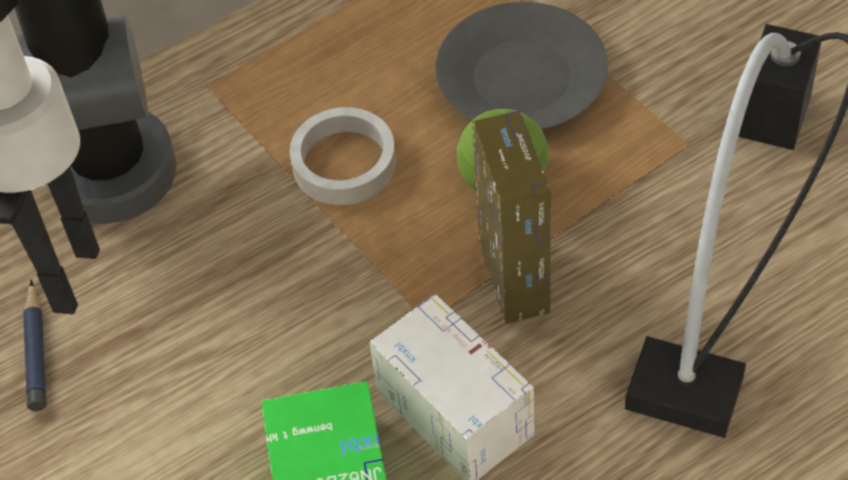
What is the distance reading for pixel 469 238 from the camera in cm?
149.0

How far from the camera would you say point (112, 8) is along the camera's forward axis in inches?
76.38

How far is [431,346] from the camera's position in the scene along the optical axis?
1336mm

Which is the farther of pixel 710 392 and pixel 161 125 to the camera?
pixel 161 125

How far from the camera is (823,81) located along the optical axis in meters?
1.573

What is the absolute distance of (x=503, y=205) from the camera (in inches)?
51.11

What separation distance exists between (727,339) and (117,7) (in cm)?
88.3

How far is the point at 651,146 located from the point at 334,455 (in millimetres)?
443

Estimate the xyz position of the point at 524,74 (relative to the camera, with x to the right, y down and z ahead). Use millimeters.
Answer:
(96, -157, 1593)

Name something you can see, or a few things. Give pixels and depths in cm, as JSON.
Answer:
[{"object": "marker", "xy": [34, 352], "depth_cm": 142.9}]

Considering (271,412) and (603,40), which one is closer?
(271,412)

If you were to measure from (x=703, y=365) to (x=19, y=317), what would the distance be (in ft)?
1.946

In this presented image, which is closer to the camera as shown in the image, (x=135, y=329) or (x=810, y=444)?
(x=810, y=444)

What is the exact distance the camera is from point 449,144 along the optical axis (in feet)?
5.098

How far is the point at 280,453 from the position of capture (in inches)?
51.57

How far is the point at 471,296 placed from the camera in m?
1.455

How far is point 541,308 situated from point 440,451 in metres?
0.158

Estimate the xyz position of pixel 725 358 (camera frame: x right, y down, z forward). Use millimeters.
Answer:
(247, 97, 1372)
